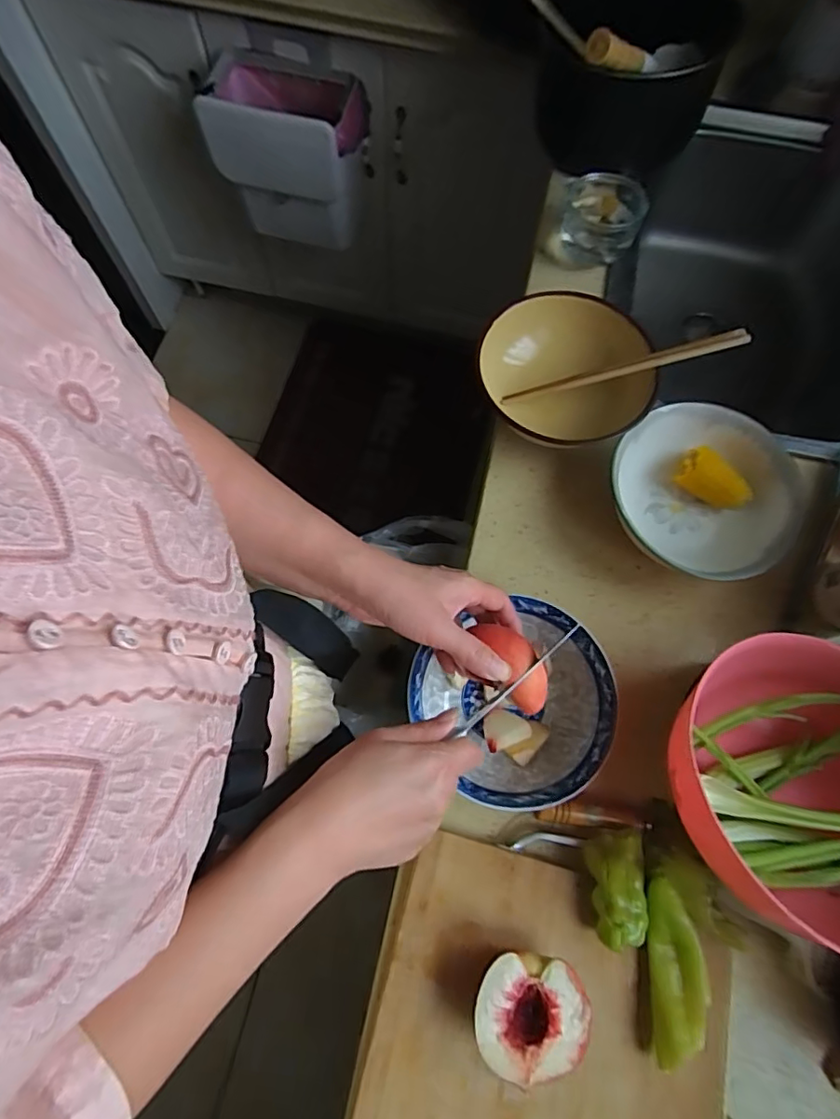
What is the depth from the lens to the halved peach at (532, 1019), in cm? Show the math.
Edge pixels: (528, 953), (528, 1087)
Physical size across the view ≈ 9.6 cm
Apparent size = 1087 - 953 = 134 px
Focal length ≈ 540 px
Distance from the camera = focal length · physical size / apparent size = 540 · 9.6 / 134 = 38.7 cm
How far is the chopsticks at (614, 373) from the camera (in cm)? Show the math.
Edge pixels: (502, 402), (751, 334)
Physical size across the view ≈ 26.3 cm
Apparent size = √((751 - 502)² + (402 - 334)²) = 258 px
Distance from the camera = focal length · physical size / apparent size = 540 · 26.3 / 258 = 55.0 cm
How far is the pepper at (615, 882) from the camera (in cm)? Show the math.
Edge pixels: (609, 831), (622, 951)
Physical size across the view ≈ 9.4 cm
Apparent size = √((622 - 609)² + (951 - 831)²) = 121 px
Distance from the camera = focal length · physical size / apparent size = 540 · 9.4 / 121 = 42.0 cm
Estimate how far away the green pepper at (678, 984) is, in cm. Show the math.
Edge pixels: (661, 874), (672, 1070)
Physical size across the view ≈ 14.5 cm
Apparent size = √((672 - 661)² + (1070 - 874)²) = 196 px
Distance from the camera = focal length · physical size / apparent size = 540 · 14.5 / 196 = 39.9 cm
